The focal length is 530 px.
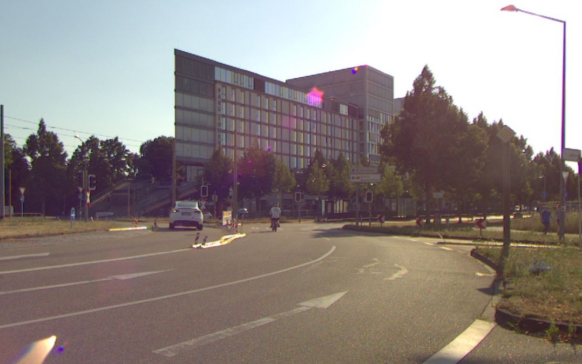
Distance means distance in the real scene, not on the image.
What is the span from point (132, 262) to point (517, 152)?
67203mm

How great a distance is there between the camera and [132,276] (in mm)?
9619

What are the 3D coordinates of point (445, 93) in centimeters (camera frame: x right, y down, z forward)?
(1462, -819, 5496)

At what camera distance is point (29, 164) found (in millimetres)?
64659

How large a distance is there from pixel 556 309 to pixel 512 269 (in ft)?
14.8

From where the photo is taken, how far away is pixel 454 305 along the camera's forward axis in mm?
8115

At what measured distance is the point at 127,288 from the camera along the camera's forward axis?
830 centimetres

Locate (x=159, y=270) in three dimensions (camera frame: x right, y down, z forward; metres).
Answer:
(-2.71, 1.75, 10.63)

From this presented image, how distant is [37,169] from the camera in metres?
63.3

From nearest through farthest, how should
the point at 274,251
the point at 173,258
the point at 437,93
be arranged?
the point at 173,258, the point at 274,251, the point at 437,93

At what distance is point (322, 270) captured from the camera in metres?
11.5

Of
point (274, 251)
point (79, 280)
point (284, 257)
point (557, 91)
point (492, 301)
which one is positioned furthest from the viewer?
point (557, 91)

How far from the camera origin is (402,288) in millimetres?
9534

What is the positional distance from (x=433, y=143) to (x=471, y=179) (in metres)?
12.2

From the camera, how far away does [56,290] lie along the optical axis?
314 inches

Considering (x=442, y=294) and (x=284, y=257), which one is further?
(x=284, y=257)

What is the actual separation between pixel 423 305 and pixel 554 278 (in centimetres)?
287

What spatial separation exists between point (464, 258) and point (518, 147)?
68646 mm

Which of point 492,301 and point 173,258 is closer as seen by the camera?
point 492,301

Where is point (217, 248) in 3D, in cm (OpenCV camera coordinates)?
(-223, 191, 1584)

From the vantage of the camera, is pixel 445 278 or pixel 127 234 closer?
pixel 445 278

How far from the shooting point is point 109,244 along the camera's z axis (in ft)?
52.2

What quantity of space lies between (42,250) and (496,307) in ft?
37.0
